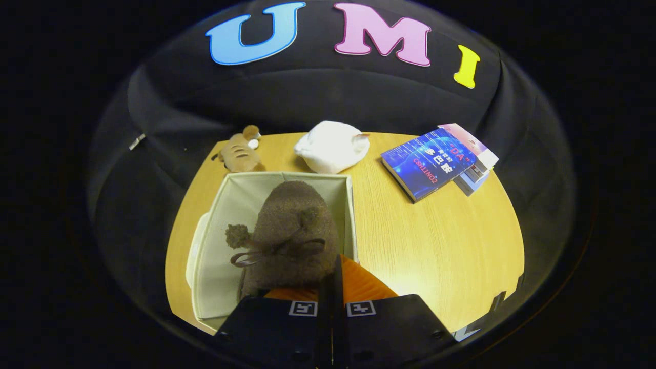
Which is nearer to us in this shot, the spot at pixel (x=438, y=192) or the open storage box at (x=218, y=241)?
the open storage box at (x=218, y=241)
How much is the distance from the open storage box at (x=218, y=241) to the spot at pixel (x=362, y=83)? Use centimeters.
approx. 61.2 centimetres
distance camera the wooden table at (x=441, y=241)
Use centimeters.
approx. 31.8 centimetres
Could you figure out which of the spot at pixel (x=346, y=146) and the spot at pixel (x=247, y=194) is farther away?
the spot at pixel (x=346, y=146)
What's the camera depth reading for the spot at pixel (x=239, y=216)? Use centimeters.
approx. 24.6 centimetres
